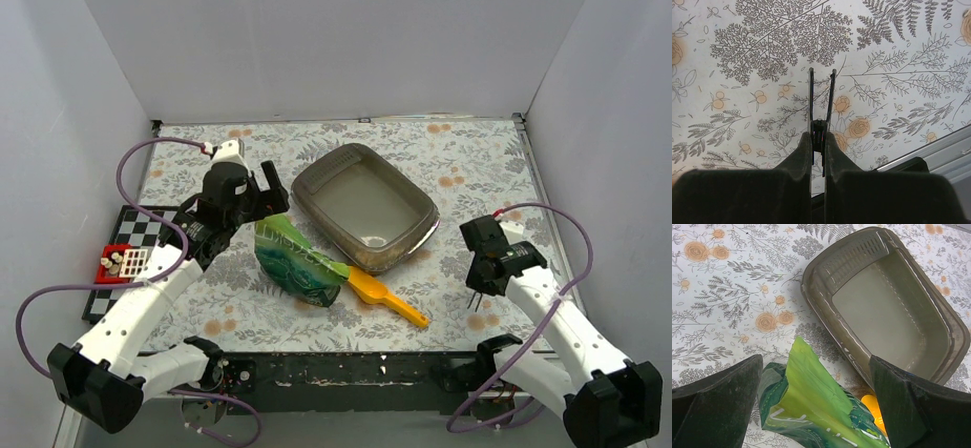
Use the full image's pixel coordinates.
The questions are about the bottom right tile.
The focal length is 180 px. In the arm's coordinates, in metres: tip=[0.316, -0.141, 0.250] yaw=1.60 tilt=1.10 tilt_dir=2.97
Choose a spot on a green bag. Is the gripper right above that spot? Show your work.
Green bag: pixel (812, 406)
Spot straight below the gripper: (796, 363)
Gap right in the picture ≈ 0.009 m
Gap up in the picture ≈ -0.041 m
Picture right, in the arm's axes = (cos(yaw), sin(yaw)) = (cos(1.60), sin(1.60)) = (-0.029, 1.000)
Picture up, in the arm's axes = (-sin(yaw), cos(yaw)) = (-1.000, -0.029)
Move = gap right × picture right + gap up × picture up = 0.009 × (-0.029, 1.000) + (-0.041) × (-1.000, -0.029) = (0.041, 0.010) m
Goal = tip + move = (0.316, -0.141) + (0.041, 0.010) = (0.357, -0.131) m
Length of the move = √(0.041² + 0.010²) = 0.042 m
Lined up (within 0.02 m)? 0.042 ≥ 0.02, so no
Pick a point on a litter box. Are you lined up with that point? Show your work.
Litter box: pixel (826, 275)
Spot straight below the gripper: (796, 363)
Gap right in the picture ≈ 0.071 m
Gap up in the picture ≈ 0.160 m
Picture right, in the arm's axes = (cos(yaw), sin(yaw)) = (cos(1.60), sin(1.60)) = (-0.029, 1.000)
Picture up, in the arm's axes = (-sin(yaw), cos(yaw)) = (-1.000, -0.029)
Move = gap right × picture right + gap up × picture up = 0.071 × (-0.029, 1.000) + 0.160 × (-1.000, -0.029) = (-0.162, 0.066) m
Goal = tip + move = (0.316, -0.141) + (-0.162, 0.066) = (0.154, -0.075) m
Length of the move = √((-0.162)² + 0.066²) = 0.175 m
Lined up (within 0.02 m)? 0.175 ≥ 0.02, so no
